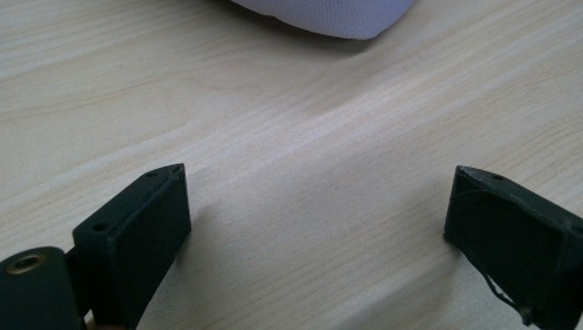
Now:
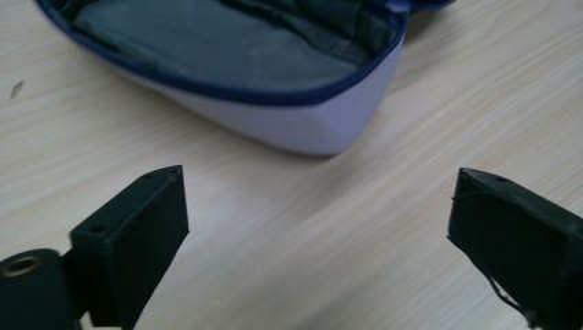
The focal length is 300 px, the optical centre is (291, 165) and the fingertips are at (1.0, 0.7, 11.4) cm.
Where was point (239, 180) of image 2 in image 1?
[246, 69]
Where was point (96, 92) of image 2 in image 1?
out of view
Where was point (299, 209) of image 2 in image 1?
[313, 103]
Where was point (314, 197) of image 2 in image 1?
[331, 92]
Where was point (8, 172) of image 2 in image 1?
out of view
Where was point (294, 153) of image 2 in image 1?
[316, 40]
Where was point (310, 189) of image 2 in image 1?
[328, 83]
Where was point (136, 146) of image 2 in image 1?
[130, 30]
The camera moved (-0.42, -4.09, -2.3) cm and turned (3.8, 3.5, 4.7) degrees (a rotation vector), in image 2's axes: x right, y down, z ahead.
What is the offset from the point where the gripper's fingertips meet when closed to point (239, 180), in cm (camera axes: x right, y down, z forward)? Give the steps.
Match in image 1: (246, 69)
Lens distortion: small
Corrected for the turn = (246, 69) rotated by (-3.8, -3.5, -4.7) degrees = (221, 94)
Parallax in y = 94 - 180 = -86 px
Pixels from centre = 94 - 165 = -71 px
Depth = (focal length * move down - pixels from centre * move ahead) / parallax = (300 * (-4.09) - (-71) * (-2.3)) / (-86) = (-1227 - 163.3) / (-86) = -1390.3 / (-86) = 16.2 cm
Right of the camera = (x - centre x) * depth / focal length = (239 - 291) * 16.2 / 300 = -2.8 cm
Down from the camera = (y - centre y) * depth / focal length = (180 - 165) * 16.2 / 300 = 0.8 cm
From the fingertips = (right, down, depth) - fingertips = (-2.8, 0.8, 16.2) - (1.0, 0.7, 11.4) = (-3.8, 0.1, 4.8) cm
Between the fingers? no
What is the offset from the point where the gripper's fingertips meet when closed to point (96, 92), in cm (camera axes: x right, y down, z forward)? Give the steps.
Match in image 1: out of view, so can't triangulate
Estimated depth ~ 19.1 cm
Right of the camera ~ -12.6 cm
Down from the camera ~ -4.7 cm
From the fingertips = (right, down, depth) - fingertips = (-12.6, -4.7, 19.1) - (1.0, 0.7, 11.4) = (-13.6, -5.4, 7.7) cm
Between the fingers? no
